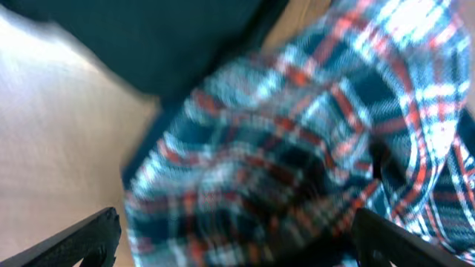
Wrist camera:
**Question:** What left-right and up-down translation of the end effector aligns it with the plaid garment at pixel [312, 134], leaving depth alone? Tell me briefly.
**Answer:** That's 5.1 cm right and 0.0 cm up.

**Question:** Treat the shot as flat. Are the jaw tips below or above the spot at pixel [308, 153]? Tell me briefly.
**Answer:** In the shot, the jaw tips are below the spot at pixel [308, 153].

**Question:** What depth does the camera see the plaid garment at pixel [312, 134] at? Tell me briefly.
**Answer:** 16.3 cm, roughly.

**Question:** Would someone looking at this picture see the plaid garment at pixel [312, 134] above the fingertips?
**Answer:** Yes.

